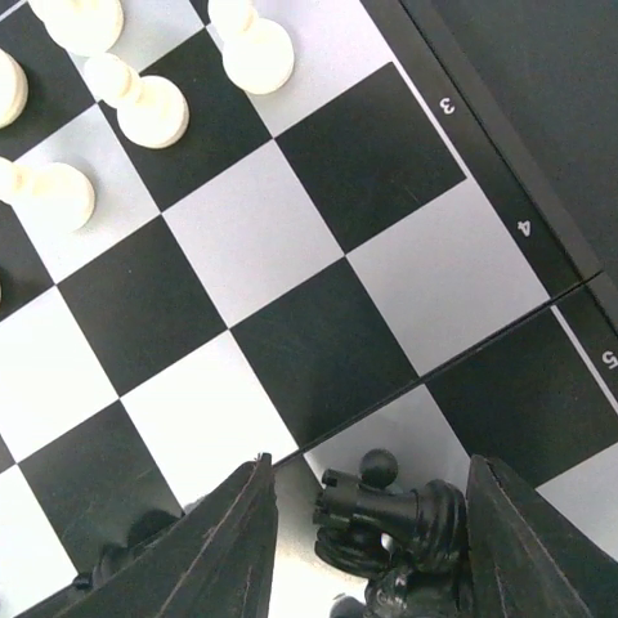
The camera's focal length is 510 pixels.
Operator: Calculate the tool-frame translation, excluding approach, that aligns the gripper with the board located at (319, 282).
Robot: The end effector points straight at the board after shifting 12 mm to the left and 28 mm up.
